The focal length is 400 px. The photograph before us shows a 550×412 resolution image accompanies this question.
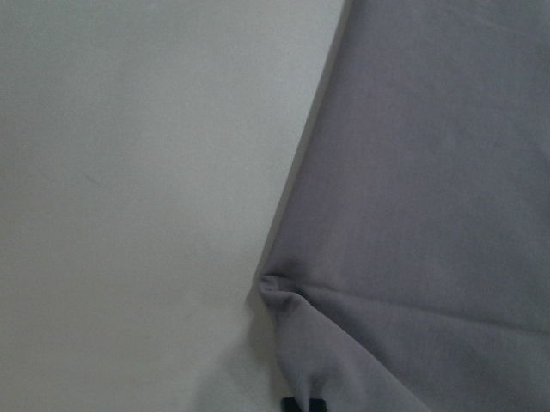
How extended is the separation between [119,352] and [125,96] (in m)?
0.12

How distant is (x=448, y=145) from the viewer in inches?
8.67

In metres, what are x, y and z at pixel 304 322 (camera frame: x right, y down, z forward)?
(0.013, 0.049, 0.172)

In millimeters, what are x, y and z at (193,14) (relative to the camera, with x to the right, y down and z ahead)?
(-43, -102, 209)

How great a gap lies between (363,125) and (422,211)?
5.5 cm

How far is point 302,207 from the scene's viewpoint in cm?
20.1

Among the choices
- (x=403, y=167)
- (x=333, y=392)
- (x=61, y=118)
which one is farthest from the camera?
(x=403, y=167)

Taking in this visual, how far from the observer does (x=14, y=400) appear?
0.17 m

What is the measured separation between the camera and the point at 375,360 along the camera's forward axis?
0.18 m

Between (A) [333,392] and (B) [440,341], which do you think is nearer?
(A) [333,392]

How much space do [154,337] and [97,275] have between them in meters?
0.04

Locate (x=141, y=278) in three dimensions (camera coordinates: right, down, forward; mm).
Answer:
(-63, 33, 188)

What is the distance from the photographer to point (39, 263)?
0.594 feet

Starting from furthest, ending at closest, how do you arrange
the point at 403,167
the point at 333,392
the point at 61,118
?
the point at 403,167 > the point at 61,118 > the point at 333,392

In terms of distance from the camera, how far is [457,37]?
0.763 ft

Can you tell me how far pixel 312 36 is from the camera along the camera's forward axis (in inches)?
8.64

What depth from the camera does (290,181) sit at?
8.12 inches

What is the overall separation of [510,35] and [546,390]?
0.20 meters

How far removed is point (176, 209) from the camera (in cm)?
19.5

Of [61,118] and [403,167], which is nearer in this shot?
[61,118]

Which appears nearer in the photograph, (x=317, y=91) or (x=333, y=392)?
(x=333, y=392)

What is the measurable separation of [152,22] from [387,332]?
195mm

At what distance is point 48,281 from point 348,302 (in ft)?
0.46
